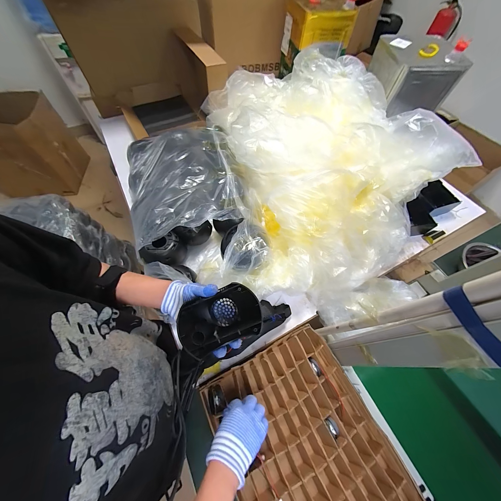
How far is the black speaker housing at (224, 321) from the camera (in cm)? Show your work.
Endpoints: (177, 336), (259, 302)
Physical size: about 14.7 cm
Size in pixels = sqrt((259 - 177)^2 + (336 - 302)^2) = 89 px
Focal length: about 210 px
Distance from the camera = focal length * physical size / size in pixels = 210 * 14.7 / 89 = 34.7 cm
